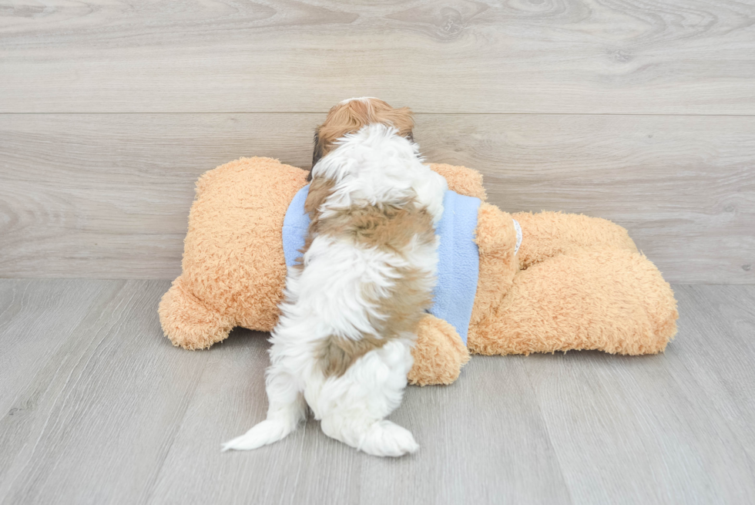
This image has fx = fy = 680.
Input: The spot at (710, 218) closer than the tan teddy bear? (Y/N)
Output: N
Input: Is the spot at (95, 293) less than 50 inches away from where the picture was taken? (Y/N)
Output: Y
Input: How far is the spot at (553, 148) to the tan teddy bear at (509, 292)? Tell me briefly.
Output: About 6.2 inches apart.
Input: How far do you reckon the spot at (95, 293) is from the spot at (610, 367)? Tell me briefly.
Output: Just about 19.9 inches.
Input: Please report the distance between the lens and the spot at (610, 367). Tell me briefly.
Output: Looks like 22.7 inches.
